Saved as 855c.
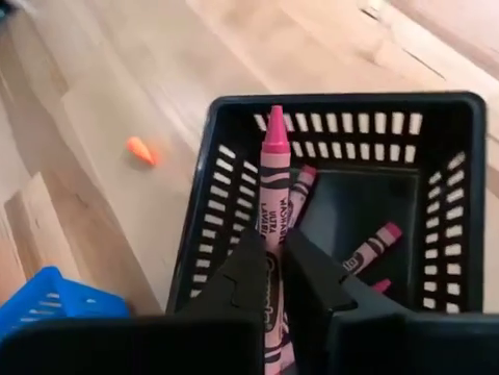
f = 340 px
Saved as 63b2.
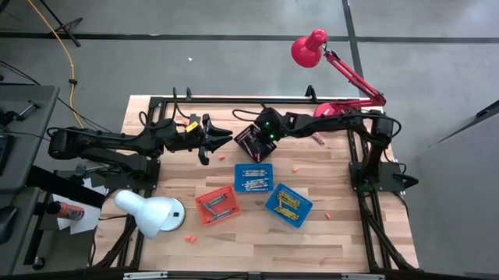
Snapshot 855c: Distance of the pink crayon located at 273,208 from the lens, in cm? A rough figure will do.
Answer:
The pink crayon located at 273,208 sits 10 cm from the camera.
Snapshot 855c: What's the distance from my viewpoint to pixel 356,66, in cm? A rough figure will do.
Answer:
Judging by eye, pixel 356,66 is 20 cm from the camera.
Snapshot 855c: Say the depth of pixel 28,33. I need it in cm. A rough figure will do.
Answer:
Pixel 28,33 sits 33 cm from the camera.
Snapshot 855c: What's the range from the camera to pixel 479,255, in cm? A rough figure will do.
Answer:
Pixel 479,255 lies at roughly 11 cm from the camera.
